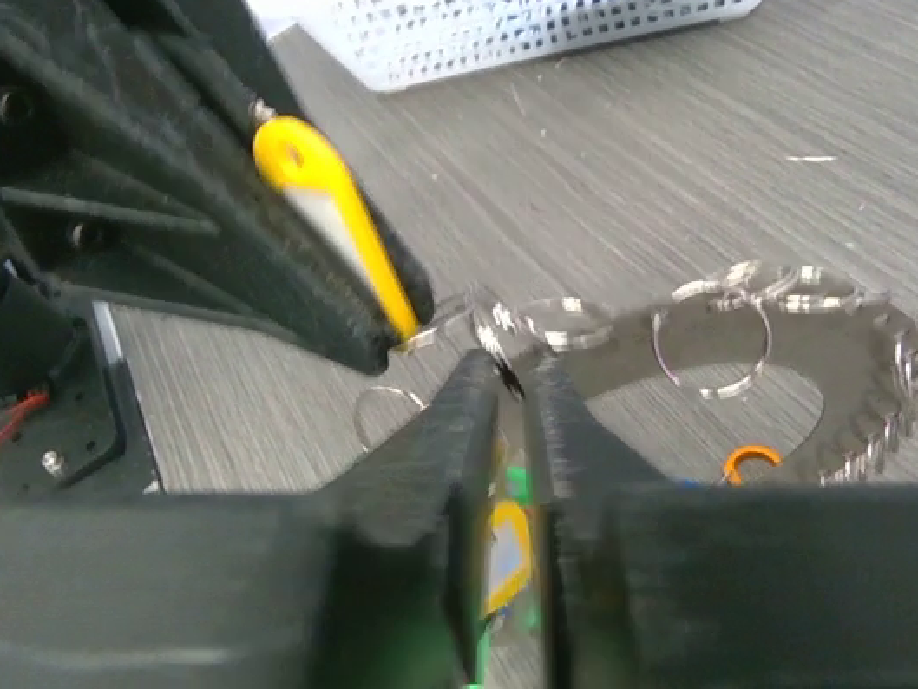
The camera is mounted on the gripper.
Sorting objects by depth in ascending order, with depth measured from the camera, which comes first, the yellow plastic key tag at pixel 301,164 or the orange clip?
the yellow plastic key tag

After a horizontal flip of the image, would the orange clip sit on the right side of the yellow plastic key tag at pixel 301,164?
no

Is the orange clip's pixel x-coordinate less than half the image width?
no

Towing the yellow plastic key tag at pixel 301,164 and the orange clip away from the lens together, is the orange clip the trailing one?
no

